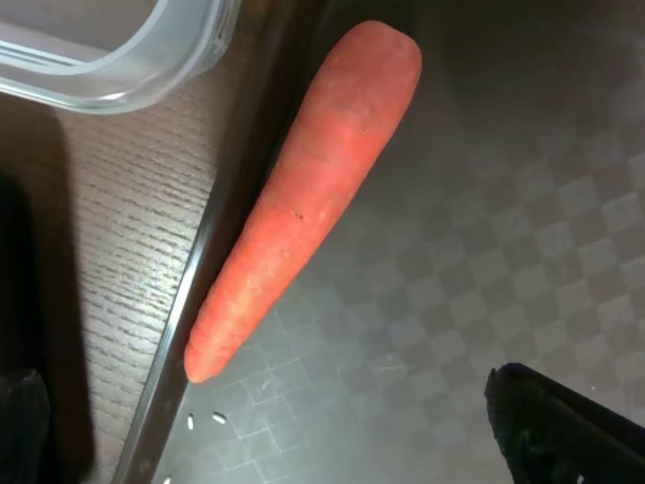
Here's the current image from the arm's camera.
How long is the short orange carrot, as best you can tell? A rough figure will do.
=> 14 cm.
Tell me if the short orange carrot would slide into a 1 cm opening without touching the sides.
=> No.
